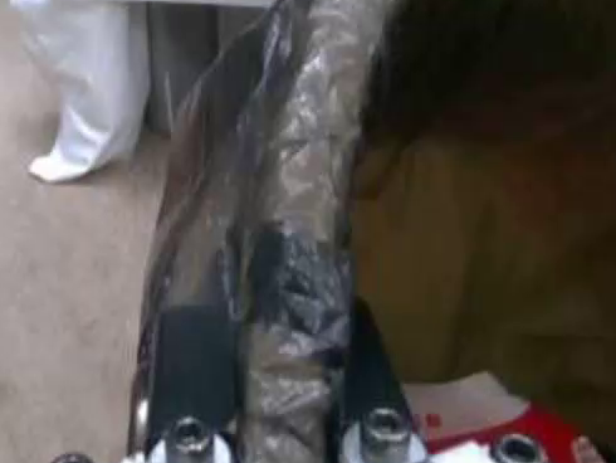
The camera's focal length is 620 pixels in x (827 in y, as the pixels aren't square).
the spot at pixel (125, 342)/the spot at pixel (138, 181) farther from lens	spot at pixel (138, 181)
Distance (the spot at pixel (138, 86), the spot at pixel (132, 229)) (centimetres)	15
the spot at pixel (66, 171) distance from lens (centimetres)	84
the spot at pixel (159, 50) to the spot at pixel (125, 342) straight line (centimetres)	33
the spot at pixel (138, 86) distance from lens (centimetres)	83
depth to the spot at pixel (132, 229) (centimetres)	80
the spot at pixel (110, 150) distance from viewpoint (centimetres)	84
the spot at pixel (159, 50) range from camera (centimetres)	84
